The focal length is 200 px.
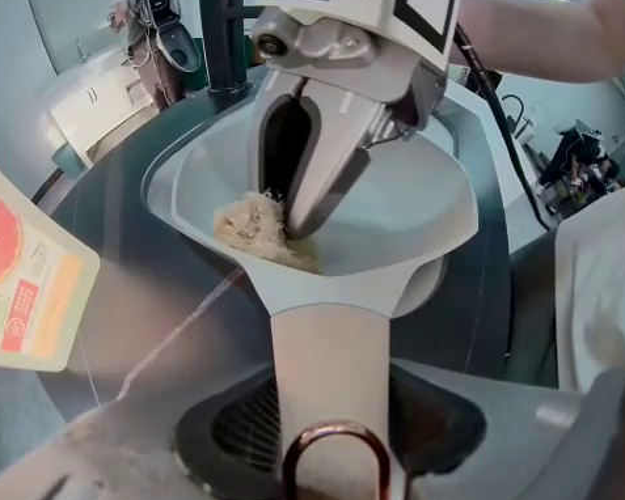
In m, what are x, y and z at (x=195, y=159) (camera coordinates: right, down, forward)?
(-0.109, -0.086, 0.163)

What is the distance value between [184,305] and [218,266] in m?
0.03

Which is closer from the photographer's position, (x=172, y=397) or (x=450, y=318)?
(x=172, y=397)

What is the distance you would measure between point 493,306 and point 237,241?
20.9 cm

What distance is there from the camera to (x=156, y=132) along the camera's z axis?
0.19 meters

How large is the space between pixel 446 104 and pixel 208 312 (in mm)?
574

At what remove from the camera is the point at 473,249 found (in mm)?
156

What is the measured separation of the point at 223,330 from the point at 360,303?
0.08m

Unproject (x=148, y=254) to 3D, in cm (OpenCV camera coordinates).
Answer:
(-11.9, 0.2, 12.1)

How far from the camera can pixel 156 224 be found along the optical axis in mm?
134

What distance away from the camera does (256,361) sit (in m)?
0.10

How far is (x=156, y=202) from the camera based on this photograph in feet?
0.49

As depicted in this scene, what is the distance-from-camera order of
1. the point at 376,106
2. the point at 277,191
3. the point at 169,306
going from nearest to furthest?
the point at 376,106 → the point at 169,306 → the point at 277,191

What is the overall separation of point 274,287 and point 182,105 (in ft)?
1.00

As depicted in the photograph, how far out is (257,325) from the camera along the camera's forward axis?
10.9 cm

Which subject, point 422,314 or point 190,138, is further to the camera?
point 190,138

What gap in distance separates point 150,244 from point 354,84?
165 mm

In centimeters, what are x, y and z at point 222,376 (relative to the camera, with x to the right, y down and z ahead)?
(-5.1, 7.0, 9.3)

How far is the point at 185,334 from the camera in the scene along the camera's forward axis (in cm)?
10.0

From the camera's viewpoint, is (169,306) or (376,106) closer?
(376,106)

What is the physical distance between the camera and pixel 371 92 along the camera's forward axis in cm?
7.3

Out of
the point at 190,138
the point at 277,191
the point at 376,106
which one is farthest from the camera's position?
the point at 190,138

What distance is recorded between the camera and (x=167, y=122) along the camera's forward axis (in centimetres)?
20.0
